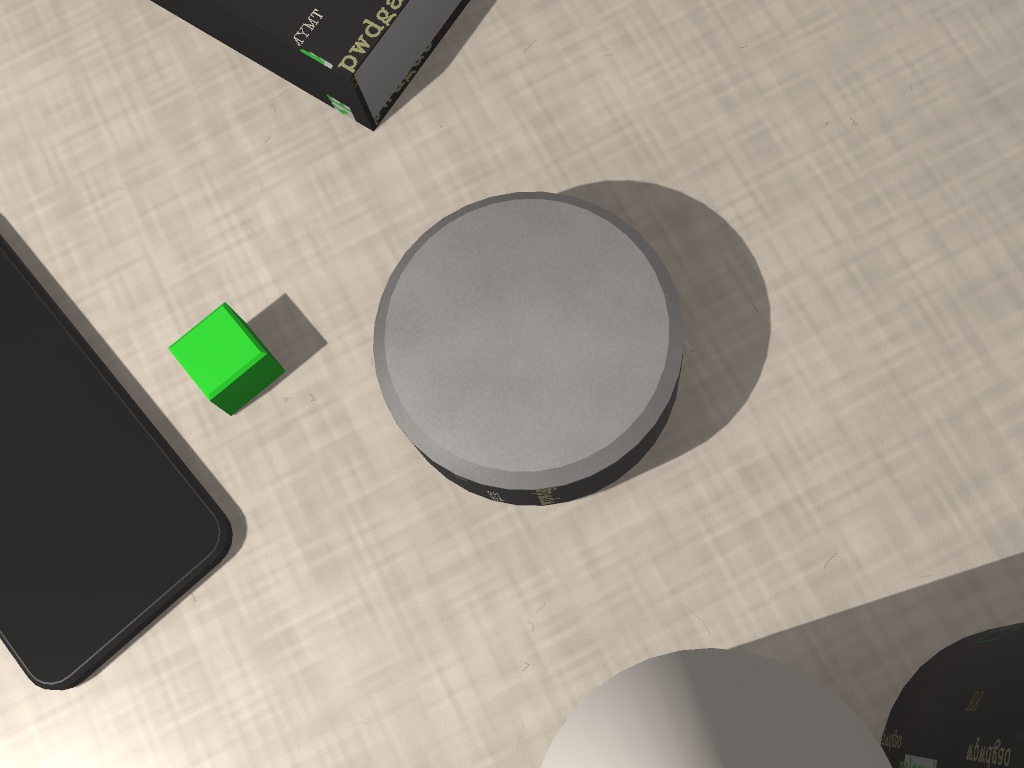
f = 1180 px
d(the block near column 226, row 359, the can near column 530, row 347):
90mm
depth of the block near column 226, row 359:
340mm
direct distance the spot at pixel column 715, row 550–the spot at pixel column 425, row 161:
150mm
